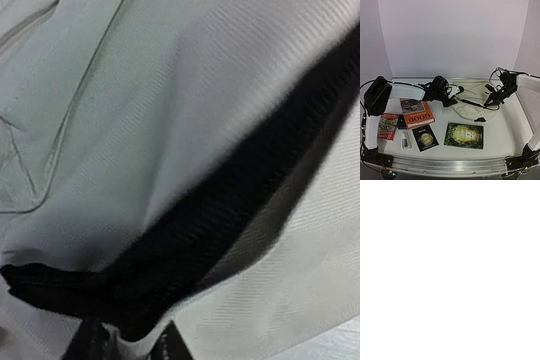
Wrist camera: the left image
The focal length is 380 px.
Query: What's the left/right, up/down, in/out move that gets the jaws onto the cream bag at (119, 76)?
Options: left: 0.6 centimeters, down: 3.5 centimeters, forward: 11.4 centimeters | left: 0.6 centimeters, up: 3.5 centimeters, forward: 11.4 centimeters
Result: left: 0.6 centimeters, up: 3.5 centimeters, forward: 11.4 centimeters
